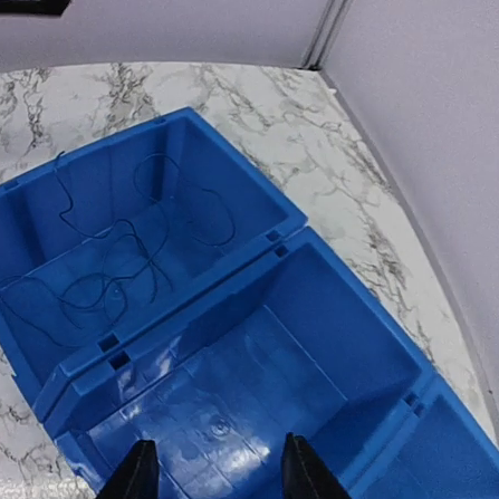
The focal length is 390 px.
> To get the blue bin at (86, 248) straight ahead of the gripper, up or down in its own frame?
down
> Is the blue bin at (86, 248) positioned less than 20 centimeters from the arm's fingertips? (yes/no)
no
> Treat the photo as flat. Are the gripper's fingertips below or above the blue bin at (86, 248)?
below
